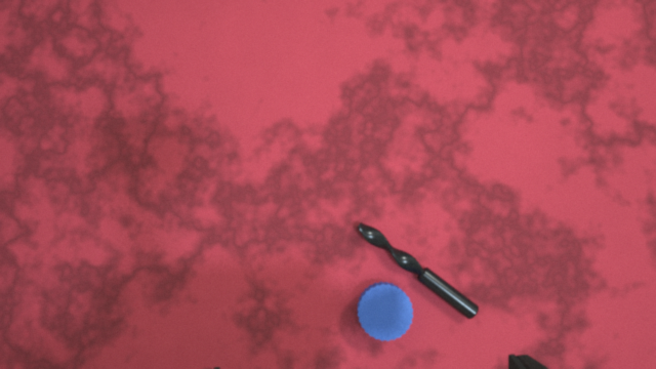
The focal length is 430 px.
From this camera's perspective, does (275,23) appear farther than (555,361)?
Yes

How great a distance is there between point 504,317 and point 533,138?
0.109 m

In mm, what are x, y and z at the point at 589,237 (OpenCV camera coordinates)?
(156, 32, 258)

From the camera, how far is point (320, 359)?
10.09 inches

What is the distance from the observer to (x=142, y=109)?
28.1cm

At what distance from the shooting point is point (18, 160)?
280 millimetres

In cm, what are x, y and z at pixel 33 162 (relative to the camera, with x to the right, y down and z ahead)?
(-19.1, -1.4, 28.0)

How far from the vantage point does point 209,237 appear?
26.8 cm

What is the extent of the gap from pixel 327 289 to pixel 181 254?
9.3 centimetres

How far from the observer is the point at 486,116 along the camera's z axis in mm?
269

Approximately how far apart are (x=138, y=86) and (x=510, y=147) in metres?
0.241

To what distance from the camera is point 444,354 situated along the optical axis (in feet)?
0.831

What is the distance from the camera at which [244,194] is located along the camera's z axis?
0.271 m

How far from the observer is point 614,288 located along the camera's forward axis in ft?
0.831

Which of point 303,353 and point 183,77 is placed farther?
point 183,77

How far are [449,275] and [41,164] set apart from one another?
10.54 inches
